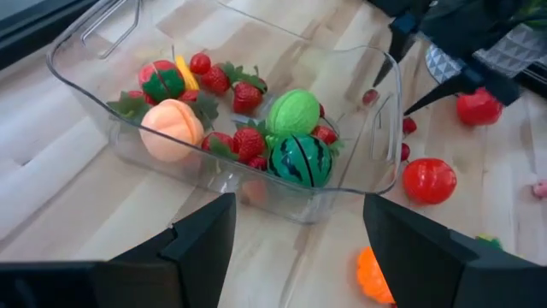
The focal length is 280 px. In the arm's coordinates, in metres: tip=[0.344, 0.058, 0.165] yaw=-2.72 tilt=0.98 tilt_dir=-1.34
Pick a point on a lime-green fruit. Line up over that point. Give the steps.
Lime-green fruit: at (295, 111)
Going straight down, the gripper lands at: (238, 282)
Gap right in the image ≈ 0.039 m
Gap up in the image ≈ 0.156 m
Image right, in the arm's axes = (cos(yaw), sin(yaw)) = (cos(-2.72), sin(-2.72)) = (-0.912, -0.409)
Image up, in the arm's axes = (-sin(yaw), cos(yaw)) = (0.409, -0.912)
Move = gap right * image right + gap up * image up = 0.039 * (-0.912, -0.409) + 0.156 * (0.409, -0.912) = (0.028, -0.158) m
Goal = tip + move = (0.344, 0.058) + (0.028, -0.158) = (0.372, -0.100) m
Distance to move = sqrt(0.028^2 + (-0.158)^2) = 0.160 m
Already lined up (within 0.02 m)? 0.160 >= 0.02, so no
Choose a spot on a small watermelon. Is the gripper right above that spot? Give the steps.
Small watermelon: at (301, 160)
Going straight down, the gripper lands at: (238, 282)
Gap right in the image ≈ 0.038 m
Gap up in the image ≈ 0.087 m
Image right, in the arm's axes = (cos(yaw), sin(yaw)) = (cos(-2.72), sin(-2.72)) = (-0.912, -0.409)
Image up, in the arm's axes = (-sin(yaw), cos(yaw)) = (0.409, -0.912)
Move = gap right * image right + gap up * image up = 0.038 * (-0.912, -0.409) + 0.087 * (0.409, -0.912) = (0.001, -0.095) m
Goal = tip + move = (0.344, 0.058) + (0.001, -0.095) = (0.345, -0.037) m
Distance to move = sqrt(0.001^2 + (-0.095)^2) = 0.095 m
Lined up (within 0.02 m)? 0.095 >= 0.02, so no
